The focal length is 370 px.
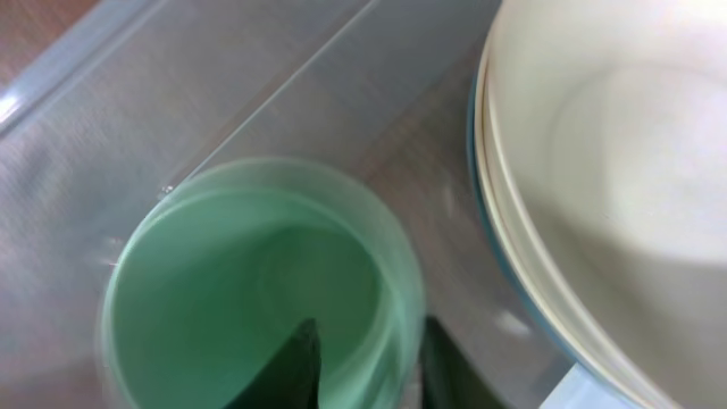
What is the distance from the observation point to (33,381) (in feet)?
0.608

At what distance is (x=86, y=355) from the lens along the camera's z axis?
0.186 metres

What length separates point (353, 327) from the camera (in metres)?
0.169

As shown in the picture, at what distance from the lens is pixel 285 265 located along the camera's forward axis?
166 mm

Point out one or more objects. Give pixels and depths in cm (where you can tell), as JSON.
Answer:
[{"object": "cream bowl", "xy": [636, 148], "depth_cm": 16.5}, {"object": "green cup", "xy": [228, 274]}, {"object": "container", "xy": [284, 92], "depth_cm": 20.4}]

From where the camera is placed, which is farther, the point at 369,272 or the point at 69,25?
the point at 69,25

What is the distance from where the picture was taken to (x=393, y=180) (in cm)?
19.4

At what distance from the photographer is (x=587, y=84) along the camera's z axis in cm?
16.9

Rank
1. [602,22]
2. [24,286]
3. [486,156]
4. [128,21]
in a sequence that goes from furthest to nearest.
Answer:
[128,21] → [24,286] → [602,22] → [486,156]

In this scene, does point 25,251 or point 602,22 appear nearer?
point 602,22

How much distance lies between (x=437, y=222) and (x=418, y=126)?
5.2 cm

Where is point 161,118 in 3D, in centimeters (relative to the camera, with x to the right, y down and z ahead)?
(-11.1, -4.7, 20.5)

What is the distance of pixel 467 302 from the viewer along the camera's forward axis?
18.3 centimetres

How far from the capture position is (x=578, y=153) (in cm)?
16.2

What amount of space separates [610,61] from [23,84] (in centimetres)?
31.4

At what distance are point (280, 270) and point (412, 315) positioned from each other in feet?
0.226

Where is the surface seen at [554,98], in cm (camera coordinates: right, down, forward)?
(8.7, -4.7, 16.3)

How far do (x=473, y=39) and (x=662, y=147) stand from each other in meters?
0.107
